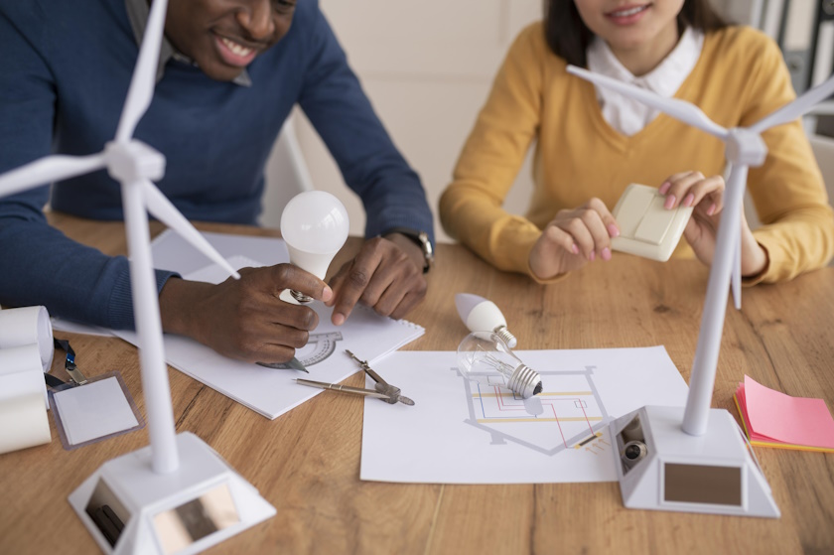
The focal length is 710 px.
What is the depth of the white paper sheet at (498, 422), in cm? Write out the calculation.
Edge pixels: (364, 410), (685, 402)
Actual span ≈ 36.5 cm
Span in pixels = √((685 − 364)² + (410 − 402)²) = 321 px
Depth = focal length × actual span ÷ span in pixels = 710 × 36.5 ÷ 321 = 80.7 cm
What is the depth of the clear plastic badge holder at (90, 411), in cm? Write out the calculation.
Edge pixels: (59, 427), (135, 405)
Actual span ≈ 8.9 cm
Span in pixels = √((135 − 59)² + (427 − 405)²) = 79 px
Depth = focal length × actual span ÷ span in pixels = 710 × 8.9 ÷ 79 = 80.0 cm
